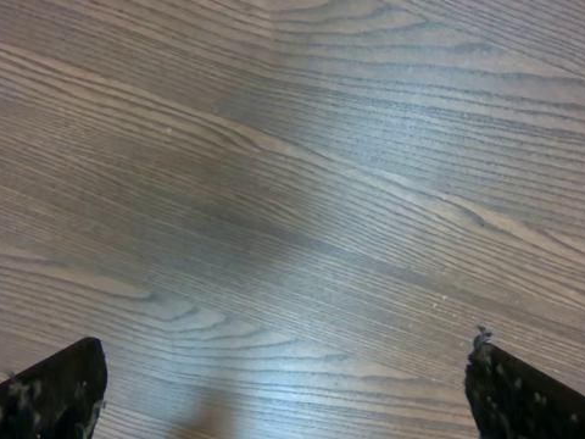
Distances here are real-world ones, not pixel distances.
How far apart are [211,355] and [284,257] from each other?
0.114 m

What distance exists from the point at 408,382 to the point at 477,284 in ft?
0.358

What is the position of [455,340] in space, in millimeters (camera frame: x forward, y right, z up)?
(356, 146, -109)

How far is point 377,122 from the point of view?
319 millimetres

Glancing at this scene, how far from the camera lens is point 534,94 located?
1.033 feet

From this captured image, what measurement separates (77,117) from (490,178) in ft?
1.124

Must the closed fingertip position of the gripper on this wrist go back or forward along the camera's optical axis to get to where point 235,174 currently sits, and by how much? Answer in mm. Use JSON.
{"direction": "forward", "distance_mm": 233}

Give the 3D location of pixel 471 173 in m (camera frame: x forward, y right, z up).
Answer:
(0.327, 0.147, 0.038)

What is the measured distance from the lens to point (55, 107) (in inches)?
12.50

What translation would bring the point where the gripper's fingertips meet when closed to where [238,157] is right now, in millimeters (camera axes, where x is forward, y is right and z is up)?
(230, -43, 84)

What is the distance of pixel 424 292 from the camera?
347mm

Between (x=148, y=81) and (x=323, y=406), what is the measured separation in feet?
1.064

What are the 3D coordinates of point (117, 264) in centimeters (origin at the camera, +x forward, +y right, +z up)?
(34.2, -15.2, -3.9)

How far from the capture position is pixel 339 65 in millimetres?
312

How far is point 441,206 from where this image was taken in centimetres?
33.3

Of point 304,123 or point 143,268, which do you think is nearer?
point 304,123

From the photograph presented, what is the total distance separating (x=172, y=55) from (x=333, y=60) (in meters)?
0.127

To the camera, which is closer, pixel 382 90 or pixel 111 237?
pixel 382 90

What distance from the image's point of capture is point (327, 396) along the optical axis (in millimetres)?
367

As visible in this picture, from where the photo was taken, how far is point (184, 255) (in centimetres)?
34.1

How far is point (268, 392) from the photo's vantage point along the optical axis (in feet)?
1.201

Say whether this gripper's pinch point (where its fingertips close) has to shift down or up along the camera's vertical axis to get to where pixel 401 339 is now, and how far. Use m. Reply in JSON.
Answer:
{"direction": "down", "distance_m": 0.074}

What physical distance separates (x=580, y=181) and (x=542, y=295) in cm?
10.3

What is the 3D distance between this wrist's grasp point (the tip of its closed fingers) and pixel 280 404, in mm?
307
